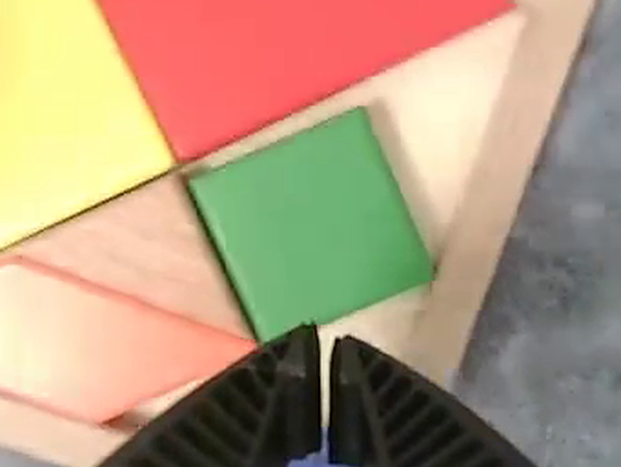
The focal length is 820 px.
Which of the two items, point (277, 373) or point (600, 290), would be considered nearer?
point (277, 373)

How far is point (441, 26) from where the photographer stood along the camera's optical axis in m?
0.15

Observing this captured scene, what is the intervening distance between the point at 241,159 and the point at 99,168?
0.088 ft

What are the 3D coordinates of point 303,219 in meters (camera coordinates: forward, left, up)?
(0.155, 0.001, 0.003)

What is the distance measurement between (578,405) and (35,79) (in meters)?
0.12

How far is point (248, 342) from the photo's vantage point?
6.24 inches

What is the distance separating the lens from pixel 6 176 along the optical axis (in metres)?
0.16

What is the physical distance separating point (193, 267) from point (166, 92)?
0.109ft

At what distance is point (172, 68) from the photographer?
0.15 meters

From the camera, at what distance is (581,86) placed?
0.16 metres

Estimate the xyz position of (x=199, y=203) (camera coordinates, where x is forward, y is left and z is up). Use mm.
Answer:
(158, 21, 6)

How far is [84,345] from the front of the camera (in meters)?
0.16

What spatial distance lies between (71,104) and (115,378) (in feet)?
0.17

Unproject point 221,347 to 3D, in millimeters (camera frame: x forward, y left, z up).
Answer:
(159, 17, -22)

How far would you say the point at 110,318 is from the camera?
0.524 feet

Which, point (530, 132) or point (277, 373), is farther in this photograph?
point (530, 132)

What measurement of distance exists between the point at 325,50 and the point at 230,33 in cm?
1.8

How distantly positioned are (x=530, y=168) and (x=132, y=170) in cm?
7.5

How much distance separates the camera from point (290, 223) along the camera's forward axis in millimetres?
155

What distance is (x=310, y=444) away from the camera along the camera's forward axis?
0.12 metres

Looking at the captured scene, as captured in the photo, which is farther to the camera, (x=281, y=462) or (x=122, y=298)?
(x=122, y=298)
